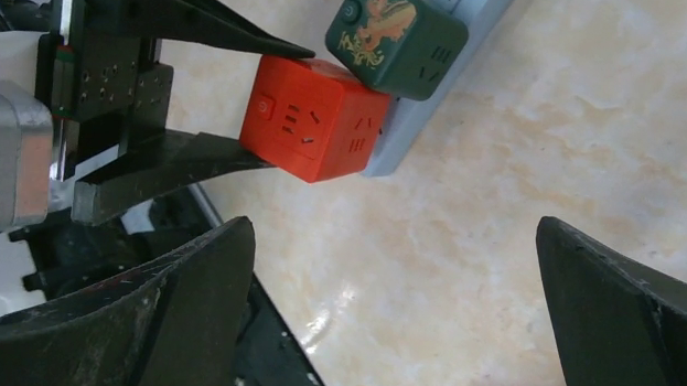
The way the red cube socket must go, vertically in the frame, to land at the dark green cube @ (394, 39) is up.
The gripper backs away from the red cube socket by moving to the right.
